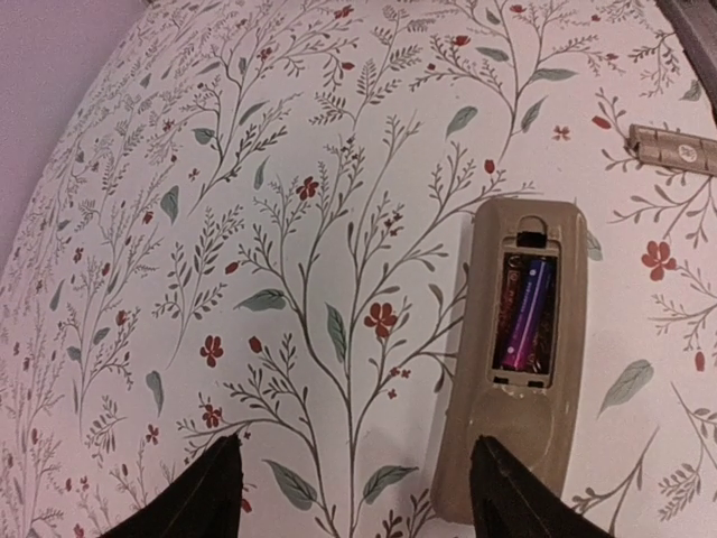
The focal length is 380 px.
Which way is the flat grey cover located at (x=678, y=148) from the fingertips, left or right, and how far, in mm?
right: 167 millimeters
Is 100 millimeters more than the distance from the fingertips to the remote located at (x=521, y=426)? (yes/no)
yes
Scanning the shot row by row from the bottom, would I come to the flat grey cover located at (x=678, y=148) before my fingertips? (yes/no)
no
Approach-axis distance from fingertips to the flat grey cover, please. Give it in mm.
approx. 93 millimeters
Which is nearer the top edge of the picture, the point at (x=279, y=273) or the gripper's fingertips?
the point at (x=279, y=273)
